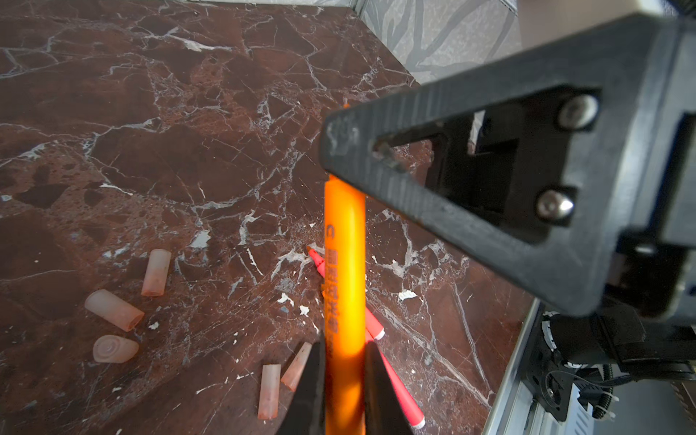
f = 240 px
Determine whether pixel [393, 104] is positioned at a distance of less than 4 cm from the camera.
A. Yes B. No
B. No
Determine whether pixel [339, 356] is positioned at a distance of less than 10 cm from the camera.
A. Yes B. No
A. Yes
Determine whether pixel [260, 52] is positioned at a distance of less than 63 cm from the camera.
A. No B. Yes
B. Yes
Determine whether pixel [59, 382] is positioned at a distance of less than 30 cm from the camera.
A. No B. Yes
B. Yes
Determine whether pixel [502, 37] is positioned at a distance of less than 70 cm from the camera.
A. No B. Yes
B. Yes
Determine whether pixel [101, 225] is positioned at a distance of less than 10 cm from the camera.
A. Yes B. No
B. No
